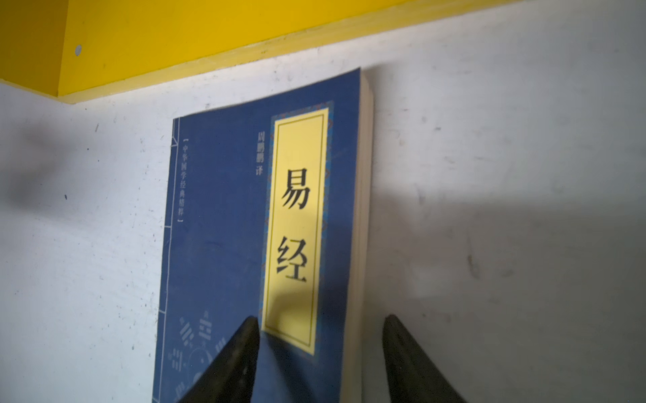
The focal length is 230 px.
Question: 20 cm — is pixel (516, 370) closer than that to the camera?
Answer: Yep.

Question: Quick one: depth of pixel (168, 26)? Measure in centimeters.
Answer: 14.9 cm.

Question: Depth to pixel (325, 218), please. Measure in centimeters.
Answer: 9.2 cm.

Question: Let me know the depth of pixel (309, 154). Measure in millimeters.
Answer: 98 mm.

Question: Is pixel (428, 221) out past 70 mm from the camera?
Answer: Yep.

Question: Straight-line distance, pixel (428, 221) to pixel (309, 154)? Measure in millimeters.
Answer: 57 mm.

